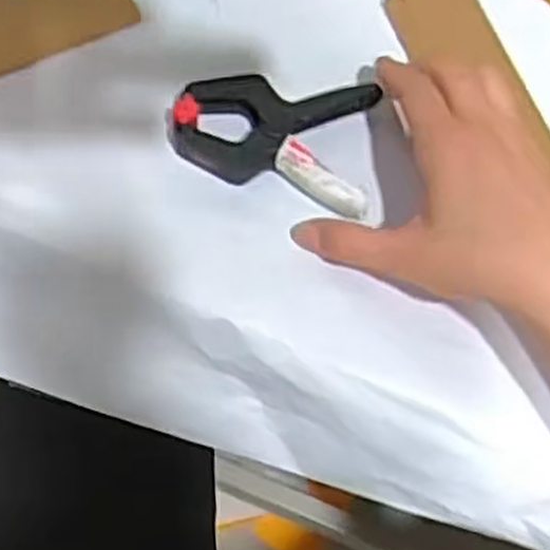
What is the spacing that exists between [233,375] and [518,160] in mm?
172

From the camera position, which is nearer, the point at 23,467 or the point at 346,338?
the point at 346,338

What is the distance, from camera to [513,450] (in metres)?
0.42

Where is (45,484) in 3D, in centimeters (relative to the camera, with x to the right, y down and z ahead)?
(-15.1, 13.8, 53.3)

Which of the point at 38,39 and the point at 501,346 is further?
the point at 38,39

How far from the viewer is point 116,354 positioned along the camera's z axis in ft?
1.49

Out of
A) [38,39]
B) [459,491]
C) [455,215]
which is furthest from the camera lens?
[38,39]

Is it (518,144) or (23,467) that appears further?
(23,467)

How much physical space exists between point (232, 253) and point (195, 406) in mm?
88

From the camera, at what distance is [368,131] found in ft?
1.60

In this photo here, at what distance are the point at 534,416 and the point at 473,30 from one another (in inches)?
9.09

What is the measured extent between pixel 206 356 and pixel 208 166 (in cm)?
10.3

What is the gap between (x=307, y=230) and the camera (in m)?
0.45

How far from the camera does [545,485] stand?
0.43m

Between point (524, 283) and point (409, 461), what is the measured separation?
11.8 centimetres

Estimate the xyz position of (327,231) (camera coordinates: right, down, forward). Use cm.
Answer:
(2.6, -2.1, 43.7)

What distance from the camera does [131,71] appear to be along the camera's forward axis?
1.571 feet

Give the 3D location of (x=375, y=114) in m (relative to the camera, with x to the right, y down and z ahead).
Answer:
(0.054, -0.087, 0.490)

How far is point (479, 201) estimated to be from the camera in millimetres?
399

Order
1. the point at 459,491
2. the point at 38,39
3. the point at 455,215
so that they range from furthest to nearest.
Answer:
the point at 38,39
the point at 459,491
the point at 455,215

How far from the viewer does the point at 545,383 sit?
433 mm

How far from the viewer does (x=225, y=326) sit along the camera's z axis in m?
0.43
